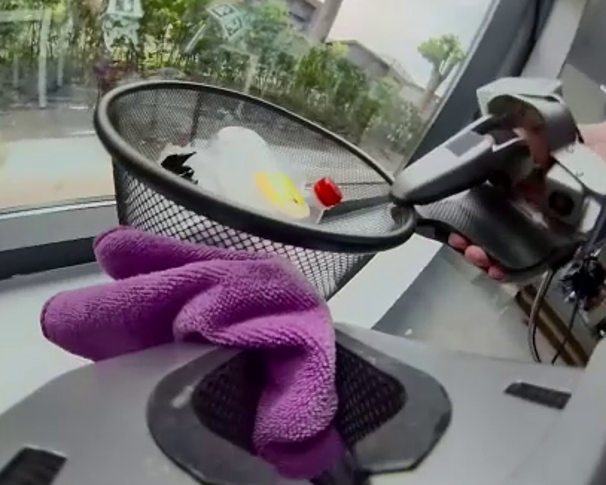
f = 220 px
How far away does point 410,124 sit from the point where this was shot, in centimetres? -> ~77.5 cm
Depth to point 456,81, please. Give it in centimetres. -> ~66.2 cm
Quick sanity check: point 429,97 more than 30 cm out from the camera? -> yes
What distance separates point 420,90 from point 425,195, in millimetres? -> ~804 mm
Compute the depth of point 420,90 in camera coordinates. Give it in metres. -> ~0.653 m
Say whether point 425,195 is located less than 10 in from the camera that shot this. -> yes
